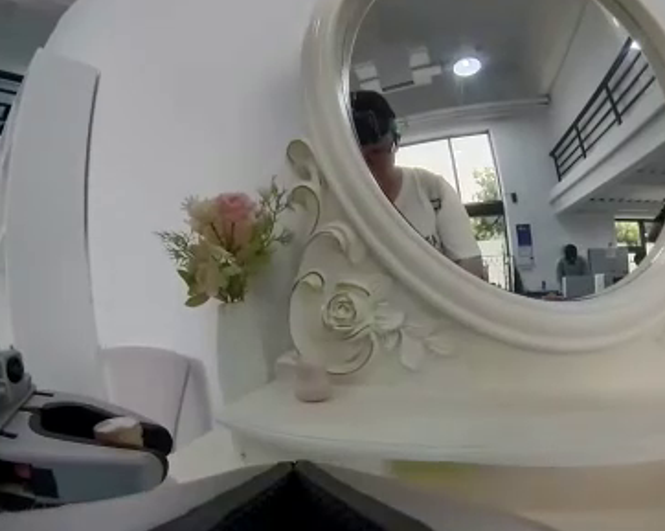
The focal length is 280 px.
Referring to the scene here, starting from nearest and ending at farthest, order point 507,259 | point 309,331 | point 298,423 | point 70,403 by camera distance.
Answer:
1. point 70,403
2. point 298,423
3. point 507,259
4. point 309,331

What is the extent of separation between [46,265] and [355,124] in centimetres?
88.1

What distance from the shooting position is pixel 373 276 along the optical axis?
328 millimetres

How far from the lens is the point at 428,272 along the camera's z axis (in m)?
0.30

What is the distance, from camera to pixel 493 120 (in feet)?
1.03

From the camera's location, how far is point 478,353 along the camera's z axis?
280 millimetres

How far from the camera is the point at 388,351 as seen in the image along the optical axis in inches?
12.37

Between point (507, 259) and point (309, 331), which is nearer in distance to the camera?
point (507, 259)

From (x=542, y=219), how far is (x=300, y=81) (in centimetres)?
36.6

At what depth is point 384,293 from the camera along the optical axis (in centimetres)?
32.2

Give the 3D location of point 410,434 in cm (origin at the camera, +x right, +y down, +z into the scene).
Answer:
(7.5, 14.9, 22.0)

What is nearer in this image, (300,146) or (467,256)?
(467,256)

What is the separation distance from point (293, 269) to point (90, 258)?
760mm

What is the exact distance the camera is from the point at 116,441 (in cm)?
11.1

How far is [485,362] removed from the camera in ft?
0.91

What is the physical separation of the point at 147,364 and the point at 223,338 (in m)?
0.32

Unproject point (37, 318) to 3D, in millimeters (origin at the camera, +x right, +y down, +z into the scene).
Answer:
(-812, 104, 514)

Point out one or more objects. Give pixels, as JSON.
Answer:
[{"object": "oval mirror", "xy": [533, 135]}]
